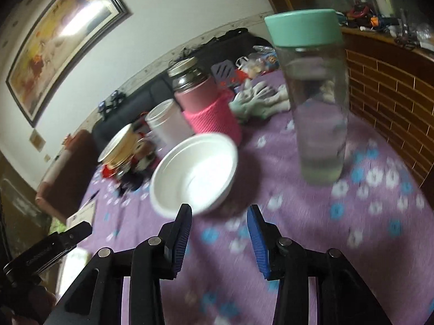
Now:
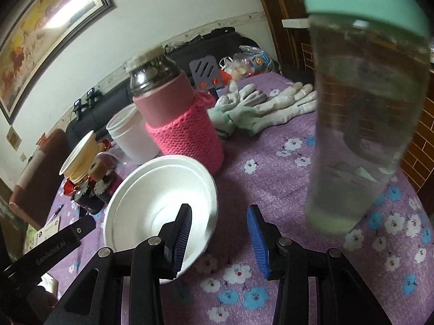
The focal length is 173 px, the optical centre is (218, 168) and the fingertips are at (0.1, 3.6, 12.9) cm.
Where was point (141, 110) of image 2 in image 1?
[180, 103]
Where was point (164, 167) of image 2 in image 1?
[198, 142]
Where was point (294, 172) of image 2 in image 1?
[292, 143]
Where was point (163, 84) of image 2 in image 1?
[197, 84]
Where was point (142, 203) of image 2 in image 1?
[180, 171]
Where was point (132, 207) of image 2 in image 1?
[172, 175]
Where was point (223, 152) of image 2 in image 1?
[242, 133]
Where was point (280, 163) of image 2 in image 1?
[283, 138]
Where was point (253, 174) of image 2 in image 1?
[264, 146]
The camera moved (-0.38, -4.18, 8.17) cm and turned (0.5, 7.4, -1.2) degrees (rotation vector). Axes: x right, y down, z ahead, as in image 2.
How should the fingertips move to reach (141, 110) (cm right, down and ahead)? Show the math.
In image 1: (180, 103)
Lens distortion: too large to triangulate
Depth ≈ 17.0 cm
Right of the camera ≈ -8.6 cm
Down from the camera ≈ -6.4 cm
Offset = (right, down, depth) − fingertips = (-8.6, -6.4, 17.0) − (0.1, 3.6, 12.9) = (-8.7, -10.0, 4.1) cm
Between the fingers? no
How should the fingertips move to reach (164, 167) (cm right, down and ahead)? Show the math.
In image 1: (198, 142)
Lens distortion: small
With the camera's turn undone = (198, 142) rotated by (-0.5, -7.4, 1.2) degrees = (175, 142)
Disparity in y = 142 − 167 = -25 px
Pixels from centre = 142 − 168 = -26 px
Depth = (focal length × move down − pixels from centre × move ahead) / disparity = (173 × (-4.18) − (-26) × 8.17) / (-25) = (-723.14 − (-212.42)) / (-25) = -510.72 / (-25) = 20.4 cm
Right of the camera ≈ -6.6 cm
Down from the camera ≈ -0.1 cm
Offset = (right, down, depth) − fingertips = (-6.6, -0.1, 20.4) − (0.1, 3.6, 12.9) = (-6.7, -3.7, 7.5) cm
Between the fingers? no
